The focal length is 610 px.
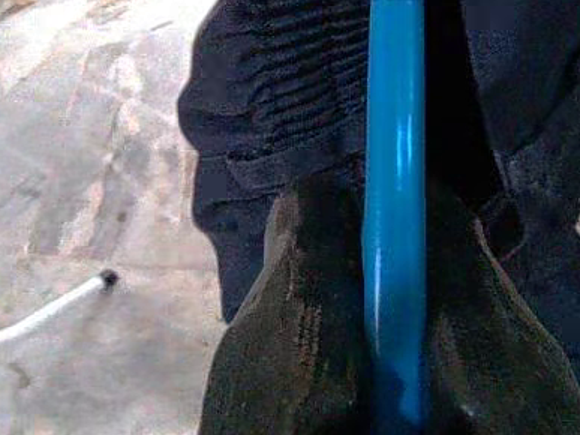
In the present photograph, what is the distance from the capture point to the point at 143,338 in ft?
3.253

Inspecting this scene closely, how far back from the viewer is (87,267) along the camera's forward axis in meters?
1.115

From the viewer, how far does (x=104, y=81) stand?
152.7 centimetres

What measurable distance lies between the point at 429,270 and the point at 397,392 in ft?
0.047

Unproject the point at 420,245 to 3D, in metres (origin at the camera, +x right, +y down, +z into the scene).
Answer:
(0.014, 0.003, 0.066)

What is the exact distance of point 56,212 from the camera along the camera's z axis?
123.1 cm

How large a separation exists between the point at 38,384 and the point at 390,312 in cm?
103.6

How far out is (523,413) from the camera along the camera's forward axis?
0.183 ft

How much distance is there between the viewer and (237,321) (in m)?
0.071

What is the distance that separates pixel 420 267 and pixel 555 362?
16 mm

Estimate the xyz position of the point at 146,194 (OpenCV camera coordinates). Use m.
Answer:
(-0.276, -0.047, 1.209)

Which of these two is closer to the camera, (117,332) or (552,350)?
(552,350)

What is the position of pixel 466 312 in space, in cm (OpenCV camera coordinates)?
(1.8, 1.0, 6.4)

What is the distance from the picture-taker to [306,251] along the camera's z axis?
0.239 ft

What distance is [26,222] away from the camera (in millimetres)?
1231

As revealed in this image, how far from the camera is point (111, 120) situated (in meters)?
1.405

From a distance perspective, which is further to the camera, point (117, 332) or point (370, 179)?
point (117, 332)

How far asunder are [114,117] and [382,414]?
4.693 ft

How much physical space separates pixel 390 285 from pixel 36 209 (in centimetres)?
129.2

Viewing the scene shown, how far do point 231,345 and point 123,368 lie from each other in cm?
95.7

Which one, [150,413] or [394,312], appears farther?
[150,413]
